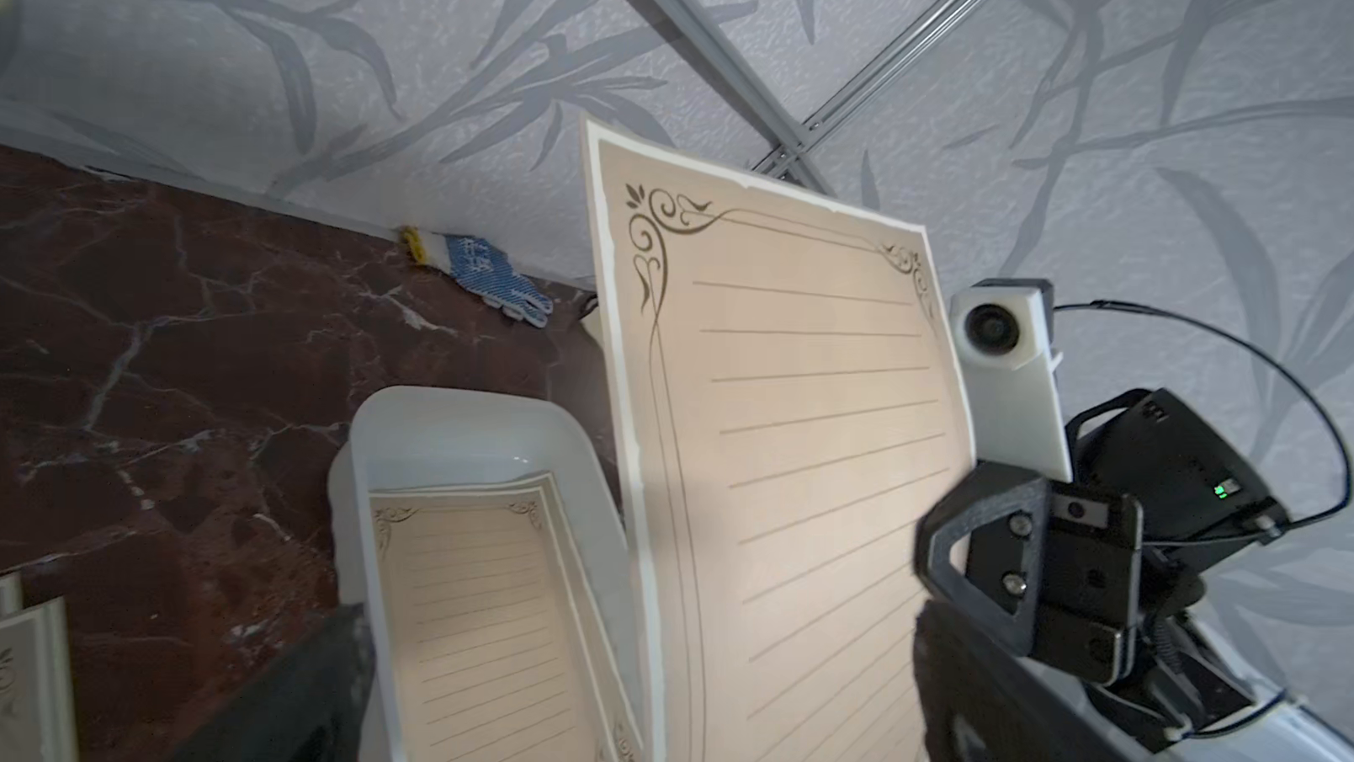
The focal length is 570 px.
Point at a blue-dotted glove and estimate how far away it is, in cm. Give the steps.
Pixel: (493, 265)
Endpoints: (406, 225), (552, 311)
Apparent size = √((552 - 406)² + (311 - 225)²) = 169 px
Actual size ≈ 21.4 cm
Distance = focal length × actual size / apparent size = 570 × 21.4 / 169 = 72.2 cm
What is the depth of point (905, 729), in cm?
17.6
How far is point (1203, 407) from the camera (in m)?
0.637
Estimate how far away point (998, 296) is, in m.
0.241
